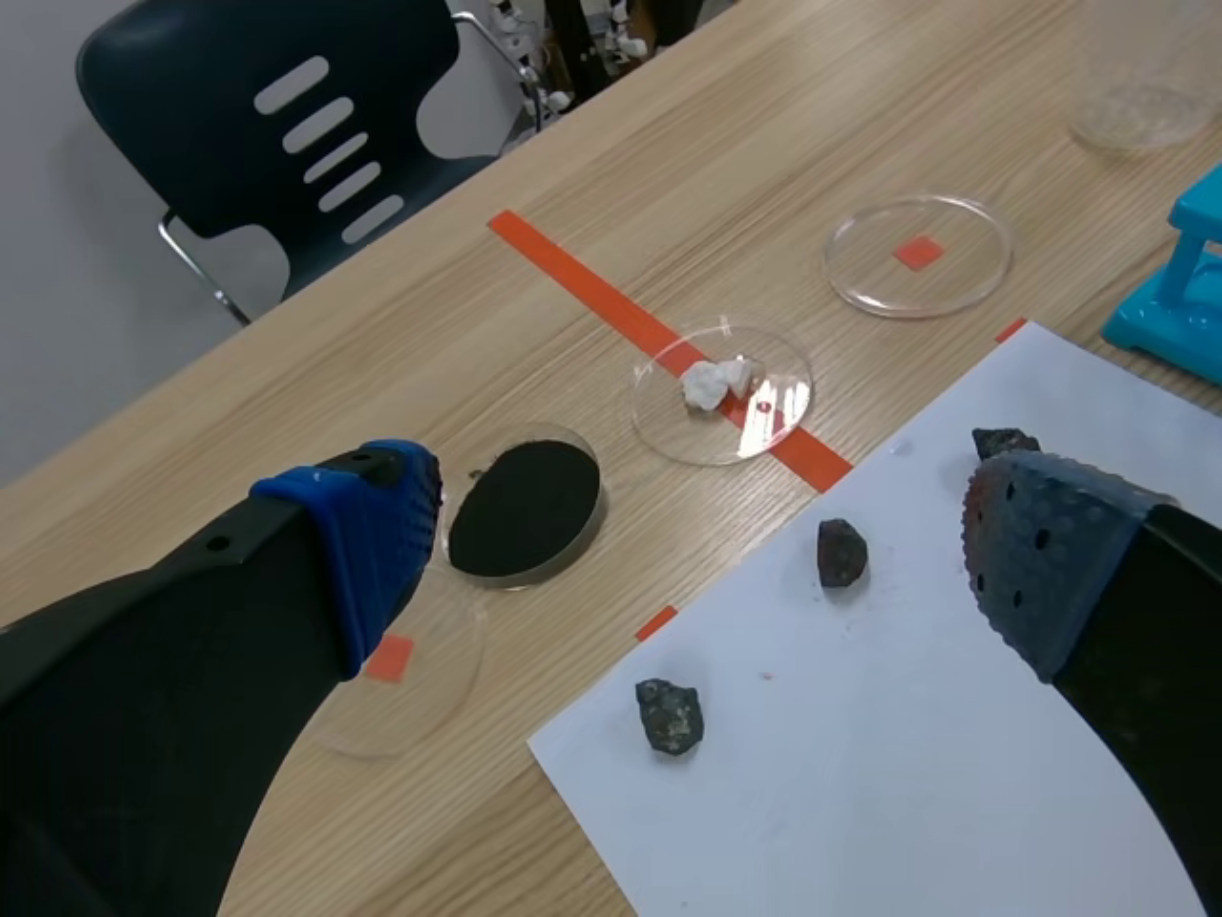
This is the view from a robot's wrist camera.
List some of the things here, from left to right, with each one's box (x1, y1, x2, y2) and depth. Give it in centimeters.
- dark plastic chair: [76, 0, 542, 325]; 94.3 cm
- clear petri dish: [309, 560, 491, 758]; 32.7 cm
- clear petri dish: [439, 422, 609, 590]; 34.8 cm
- petri dish with black powder: [443, 424, 607, 588]; 36.2 cm
- white paper sheet: [531, 325, 1222, 917]; 26.4 cm
- clear petri dish: [632, 319, 813, 466]; 36.2 cm
- dark rock: [636, 678, 705, 757]; 27.1 cm
- white chunk: [680, 361, 729, 411]; 36.2 cm
- white chunk: [718, 357, 760, 399]; 36.2 cm
- dark rock: [817, 520, 869, 588]; 29.1 cm
- clear petri dish: [823, 195, 1014, 319]; 39.3 cm
- dark rock: [972, 428, 1041, 460]; 30.0 cm
- clear plastic cup: [1071, 0, 1222, 149]; 37.0 cm
- clear petri dish: [1071, 84, 1216, 151]; 38.7 cm
- blue plastic stand: [1102, 166, 1222, 384]; 31.1 cm

